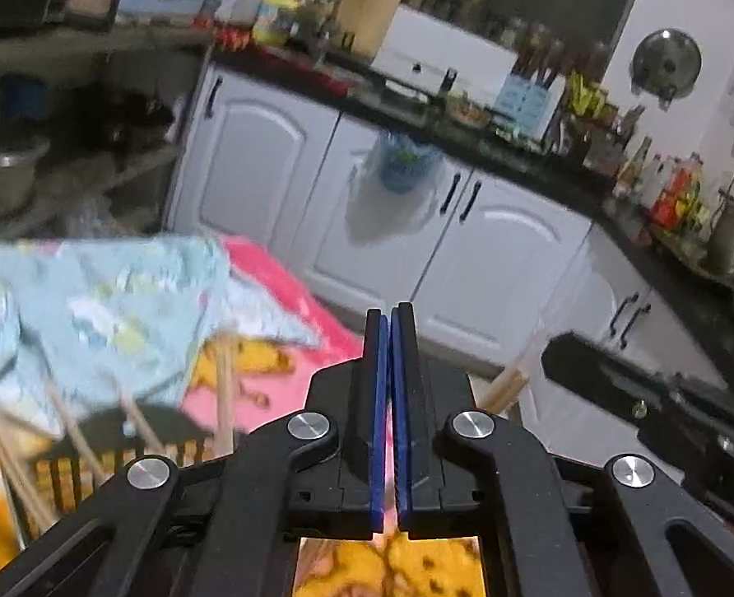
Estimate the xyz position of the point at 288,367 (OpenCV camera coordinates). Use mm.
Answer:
(-93, 84, 599)

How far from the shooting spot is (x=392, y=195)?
1.452 metres

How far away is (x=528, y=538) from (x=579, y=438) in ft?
4.039

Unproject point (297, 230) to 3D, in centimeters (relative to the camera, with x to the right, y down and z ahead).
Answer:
(-21.5, -20.6, 154.9)

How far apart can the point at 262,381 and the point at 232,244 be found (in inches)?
11.90

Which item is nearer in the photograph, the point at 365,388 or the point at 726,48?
the point at 365,388

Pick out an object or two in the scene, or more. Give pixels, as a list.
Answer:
- dark mesh utensil basket (111, 460)

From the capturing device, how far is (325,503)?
6.9cm

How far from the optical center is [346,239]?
5.056 feet

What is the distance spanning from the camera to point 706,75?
1590 mm

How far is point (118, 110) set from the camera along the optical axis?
1204 millimetres

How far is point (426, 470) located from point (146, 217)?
1.566 m

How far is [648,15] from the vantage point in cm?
154.7

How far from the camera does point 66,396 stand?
396 millimetres

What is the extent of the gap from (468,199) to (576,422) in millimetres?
697

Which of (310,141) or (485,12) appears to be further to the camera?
(485,12)

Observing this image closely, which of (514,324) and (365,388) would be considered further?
(514,324)

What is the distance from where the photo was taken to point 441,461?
7.7 cm
